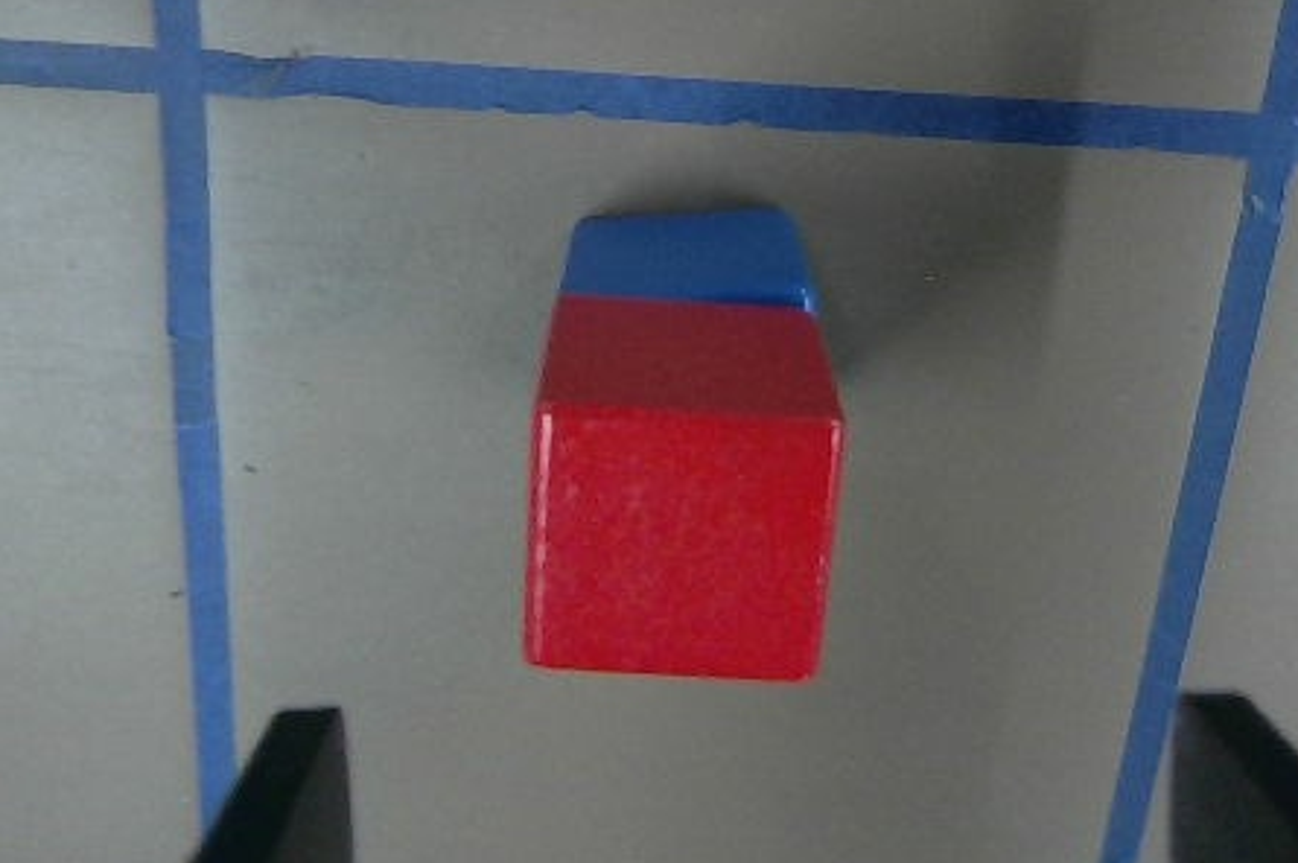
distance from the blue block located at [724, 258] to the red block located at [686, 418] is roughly 79 millimeters
